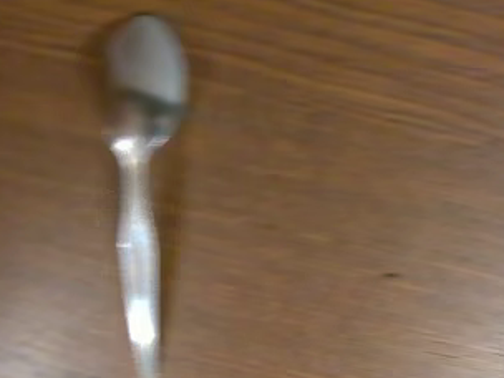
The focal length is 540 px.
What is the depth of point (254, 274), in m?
0.20
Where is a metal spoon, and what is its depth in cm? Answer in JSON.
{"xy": [145, 52], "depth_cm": 17.2}
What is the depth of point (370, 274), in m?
0.20
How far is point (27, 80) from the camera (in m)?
0.18
